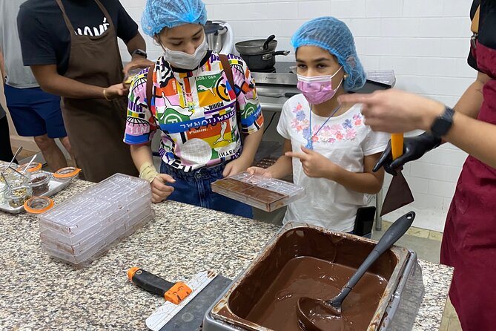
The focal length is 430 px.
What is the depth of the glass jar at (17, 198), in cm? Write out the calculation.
Endpoints: (3, 195), (31, 195)
Real size ≈ 8.4 cm
Size in the image = 31 − 3 = 28 px
Distance from the camera = focal length × real size ÷ size in the image = 430 × 8.4 ÷ 28 = 129.0 cm
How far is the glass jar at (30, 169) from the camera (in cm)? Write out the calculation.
Endpoints: (18, 170), (42, 165)
Real size ≈ 8.2 cm
Size in the image = √((42 − 18)² + (170 − 165)²) = 25 px
Distance from the camera = focal length × real size ÷ size in the image = 430 × 8.2 ÷ 25 = 141.0 cm
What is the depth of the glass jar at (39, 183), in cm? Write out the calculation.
Endpoints: (39, 172), (39, 196)
Real size ≈ 7.7 cm
Size in the image = 196 − 172 = 24 px
Distance from the camera = focal length × real size ÷ size in the image = 430 × 7.7 ÷ 24 = 138.0 cm
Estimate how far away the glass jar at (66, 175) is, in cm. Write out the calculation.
Endpoints: (52, 174), (80, 172)
Real size ≈ 9.4 cm
Size in the image = √((80 − 52)² + (174 − 172)²) = 28 px
Distance from the camera = focal length × real size ÷ size in the image = 430 × 9.4 ÷ 28 = 144.4 cm
